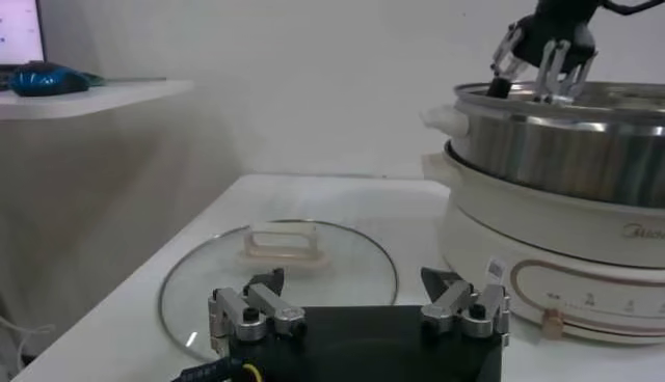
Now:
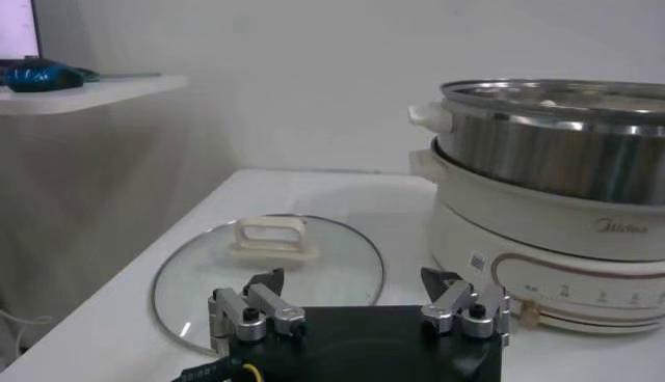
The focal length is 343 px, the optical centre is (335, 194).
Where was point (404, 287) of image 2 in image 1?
[416, 293]
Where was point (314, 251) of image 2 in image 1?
[324, 258]
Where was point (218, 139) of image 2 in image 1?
[223, 144]
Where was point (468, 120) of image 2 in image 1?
[483, 122]
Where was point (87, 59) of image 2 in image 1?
[91, 64]
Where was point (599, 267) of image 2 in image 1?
[626, 274]
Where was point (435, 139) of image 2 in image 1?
[449, 142]
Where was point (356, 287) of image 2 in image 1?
[369, 294]
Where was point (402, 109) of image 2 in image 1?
[415, 113]
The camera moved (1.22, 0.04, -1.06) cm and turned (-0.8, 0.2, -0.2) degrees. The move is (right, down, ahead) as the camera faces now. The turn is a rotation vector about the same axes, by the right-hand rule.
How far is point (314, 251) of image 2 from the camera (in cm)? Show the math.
Match in image 1: (324, 258)
Lens distortion: small
Without the rotation = (324, 258) rotated by (0.8, -0.2, 0.2) degrees = (323, 253)
Parallax in x = 323 - 314 = 9 px, too small to triangulate
Estimated depth: about 42.6 cm
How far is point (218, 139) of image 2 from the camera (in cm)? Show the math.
Match in image 1: (223, 144)
Lens distortion: small
Without the rotation = (223, 144) rotated by (0.8, -0.2, 0.2) degrees = (222, 139)
Parallax in x = 222 - 218 = 4 px, too small to triangulate
Estimated depth: about 77.1 cm
